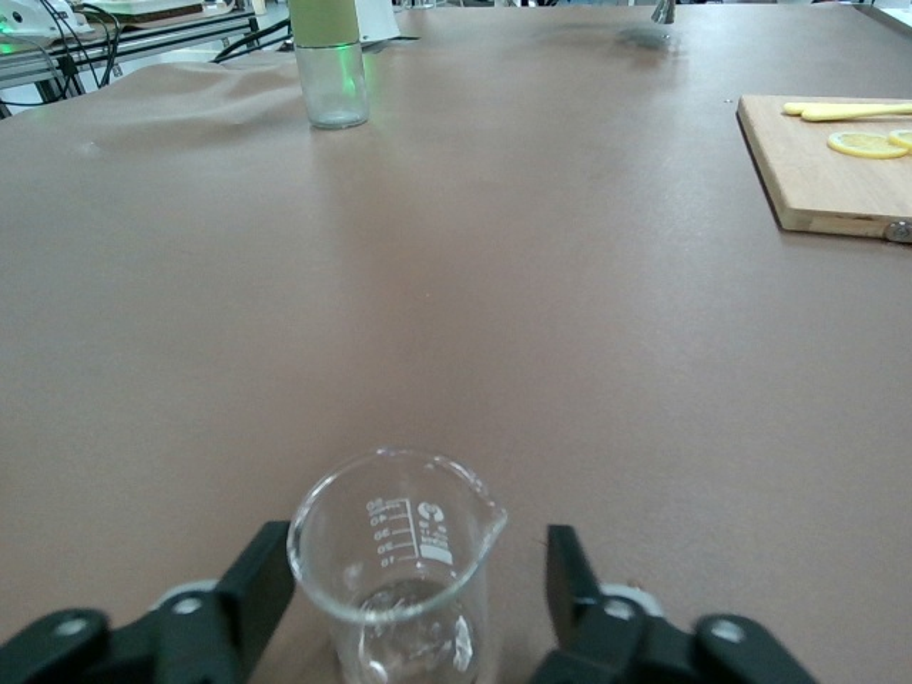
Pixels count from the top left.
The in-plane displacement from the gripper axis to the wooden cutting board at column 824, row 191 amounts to 27.2 cm to the right and 14.1 cm up.
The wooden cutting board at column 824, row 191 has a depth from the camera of 38.8 cm.
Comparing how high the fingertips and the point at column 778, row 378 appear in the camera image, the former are lower.
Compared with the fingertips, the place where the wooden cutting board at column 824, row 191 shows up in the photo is higher.
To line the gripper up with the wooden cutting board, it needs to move 27.2 cm to the right.
